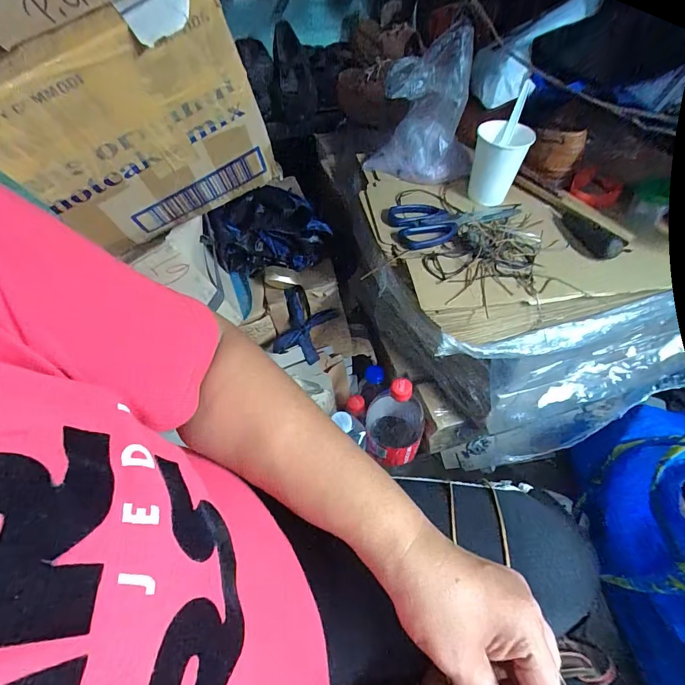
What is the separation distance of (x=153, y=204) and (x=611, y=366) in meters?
0.58

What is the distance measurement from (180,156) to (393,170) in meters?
0.30

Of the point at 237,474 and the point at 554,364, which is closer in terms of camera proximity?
the point at 237,474

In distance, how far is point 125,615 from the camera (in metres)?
0.13

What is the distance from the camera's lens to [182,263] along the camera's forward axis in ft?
1.48

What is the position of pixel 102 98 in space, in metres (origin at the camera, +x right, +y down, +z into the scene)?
(-0.198, -0.201, 0.327)

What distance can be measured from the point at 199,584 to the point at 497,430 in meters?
0.54

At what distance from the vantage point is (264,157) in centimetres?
45.8

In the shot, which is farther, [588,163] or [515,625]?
[588,163]

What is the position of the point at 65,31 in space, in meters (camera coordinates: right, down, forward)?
(-0.209, -0.234, 0.299)

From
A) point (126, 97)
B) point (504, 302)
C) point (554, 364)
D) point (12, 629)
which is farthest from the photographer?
point (554, 364)

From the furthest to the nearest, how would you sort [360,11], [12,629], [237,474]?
[360,11] → [237,474] → [12,629]

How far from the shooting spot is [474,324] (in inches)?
17.34

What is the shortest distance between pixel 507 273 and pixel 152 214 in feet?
1.34

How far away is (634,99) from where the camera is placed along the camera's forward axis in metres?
0.48

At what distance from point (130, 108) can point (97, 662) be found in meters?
0.39

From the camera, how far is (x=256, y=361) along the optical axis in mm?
290

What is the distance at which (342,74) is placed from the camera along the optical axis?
2.427 feet

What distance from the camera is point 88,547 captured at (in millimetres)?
133

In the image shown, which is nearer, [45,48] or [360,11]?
[45,48]

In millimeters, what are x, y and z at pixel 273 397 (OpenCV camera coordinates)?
(-48, 38, 274)

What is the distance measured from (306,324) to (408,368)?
0.20m

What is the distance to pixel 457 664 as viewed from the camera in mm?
217
